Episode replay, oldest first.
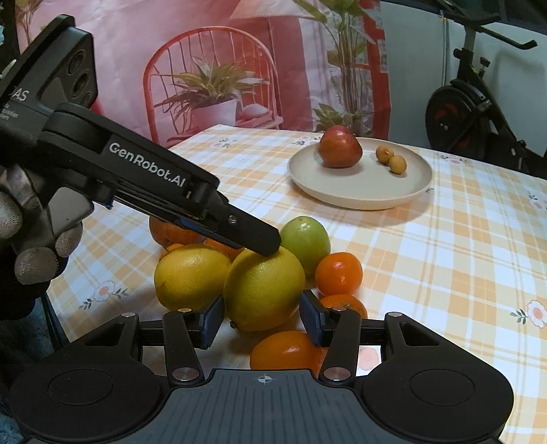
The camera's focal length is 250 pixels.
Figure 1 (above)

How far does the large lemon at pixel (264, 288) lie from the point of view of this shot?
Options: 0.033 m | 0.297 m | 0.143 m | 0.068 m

0.143 m

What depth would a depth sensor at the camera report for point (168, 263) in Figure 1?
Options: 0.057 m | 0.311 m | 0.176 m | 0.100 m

0.176 m

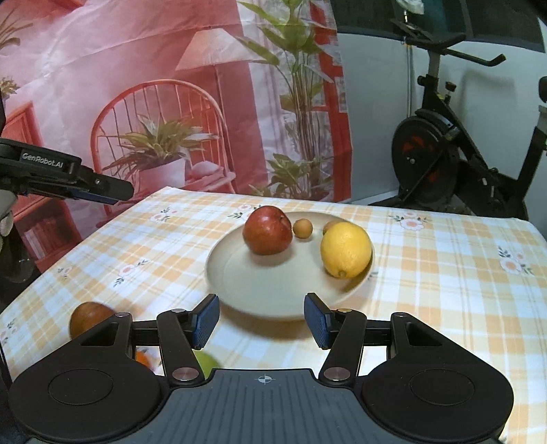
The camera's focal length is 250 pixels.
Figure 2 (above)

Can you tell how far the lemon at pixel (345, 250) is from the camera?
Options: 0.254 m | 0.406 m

0.254 m

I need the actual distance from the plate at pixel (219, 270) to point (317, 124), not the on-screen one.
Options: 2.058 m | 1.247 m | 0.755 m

0.755 m

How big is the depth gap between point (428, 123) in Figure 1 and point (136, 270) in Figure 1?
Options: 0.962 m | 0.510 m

0.962 m

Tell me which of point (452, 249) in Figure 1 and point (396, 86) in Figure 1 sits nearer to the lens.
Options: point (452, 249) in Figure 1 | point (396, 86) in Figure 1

point (452, 249) in Figure 1

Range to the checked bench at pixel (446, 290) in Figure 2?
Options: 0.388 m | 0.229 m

0.229 m

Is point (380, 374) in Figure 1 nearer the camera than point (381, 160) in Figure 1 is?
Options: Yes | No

Yes

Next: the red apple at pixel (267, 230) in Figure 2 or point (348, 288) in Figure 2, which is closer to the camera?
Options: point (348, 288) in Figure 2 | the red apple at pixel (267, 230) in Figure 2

point (348, 288) in Figure 2

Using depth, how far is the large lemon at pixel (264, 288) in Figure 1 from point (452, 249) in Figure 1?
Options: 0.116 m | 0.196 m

0.196 m

